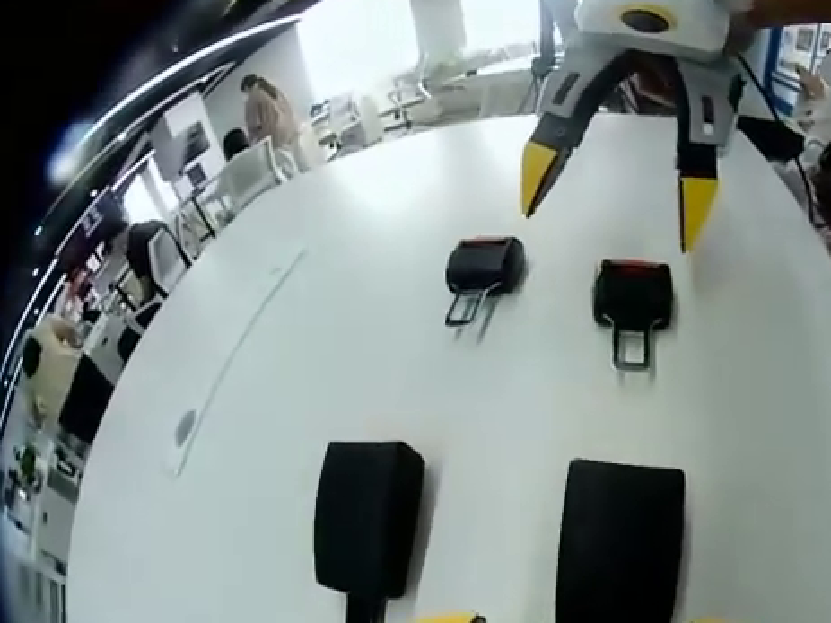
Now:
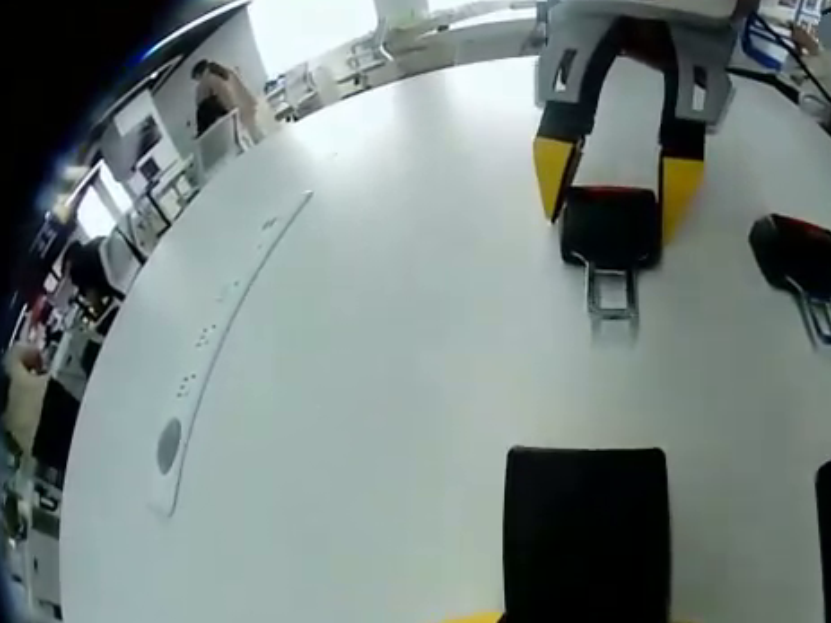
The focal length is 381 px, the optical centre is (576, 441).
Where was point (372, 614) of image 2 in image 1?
[271, 530]
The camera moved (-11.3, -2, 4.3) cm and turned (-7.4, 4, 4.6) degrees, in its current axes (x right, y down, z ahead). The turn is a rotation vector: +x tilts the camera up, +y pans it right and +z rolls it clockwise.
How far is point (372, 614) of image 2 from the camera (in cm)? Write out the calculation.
Match in image 1: (271, 530)
Lens distortion: too large to triangulate
Depth by eye ≈ 12.2 cm
